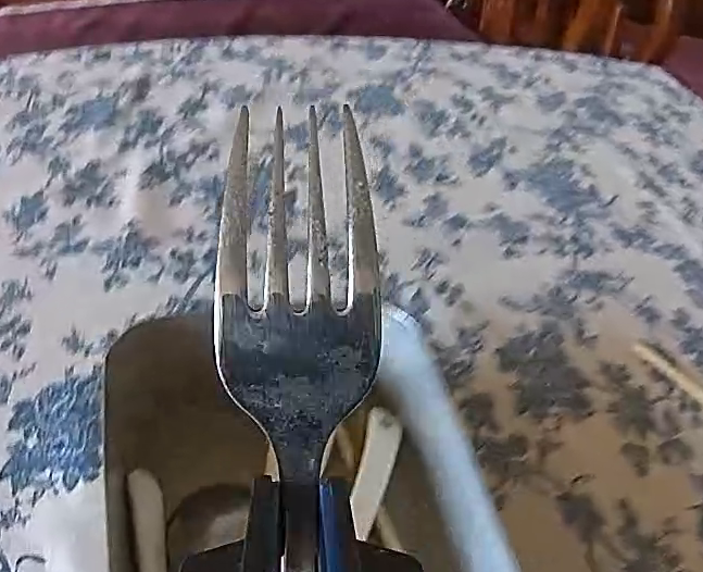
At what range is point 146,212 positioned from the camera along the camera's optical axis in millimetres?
395

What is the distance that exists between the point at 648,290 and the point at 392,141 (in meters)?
0.218

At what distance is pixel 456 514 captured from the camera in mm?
228

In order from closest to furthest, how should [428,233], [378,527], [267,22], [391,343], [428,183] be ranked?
[378,527]
[391,343]
[428,233]
[428,183]
[267,22]

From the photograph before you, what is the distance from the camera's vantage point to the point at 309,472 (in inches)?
4.52

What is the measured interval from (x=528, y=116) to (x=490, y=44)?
1.868ft

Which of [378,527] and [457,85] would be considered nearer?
[378,527]

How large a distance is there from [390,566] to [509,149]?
464mm

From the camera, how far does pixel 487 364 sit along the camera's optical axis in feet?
1.085

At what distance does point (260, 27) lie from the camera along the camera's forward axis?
99.1 cm

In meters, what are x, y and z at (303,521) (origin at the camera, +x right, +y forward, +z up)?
(-0.008, 0.108, -0.040)

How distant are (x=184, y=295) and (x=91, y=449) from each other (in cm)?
10.6

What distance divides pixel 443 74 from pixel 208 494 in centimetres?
49.2

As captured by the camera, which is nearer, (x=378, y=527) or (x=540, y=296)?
(x=378, y=527)

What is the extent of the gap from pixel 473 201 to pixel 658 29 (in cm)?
60.5

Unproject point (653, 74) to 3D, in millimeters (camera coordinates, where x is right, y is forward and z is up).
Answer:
(381, 752, 268)

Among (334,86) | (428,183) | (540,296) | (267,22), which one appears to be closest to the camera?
(540,296)

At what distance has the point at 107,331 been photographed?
316 mm

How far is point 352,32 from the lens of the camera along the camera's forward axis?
3.288 ft

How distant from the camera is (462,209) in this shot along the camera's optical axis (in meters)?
0.440

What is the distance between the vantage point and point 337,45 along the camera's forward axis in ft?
2.142

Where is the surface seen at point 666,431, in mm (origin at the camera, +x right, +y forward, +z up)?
(163, 311, -71)

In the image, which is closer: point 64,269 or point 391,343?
point 391,343
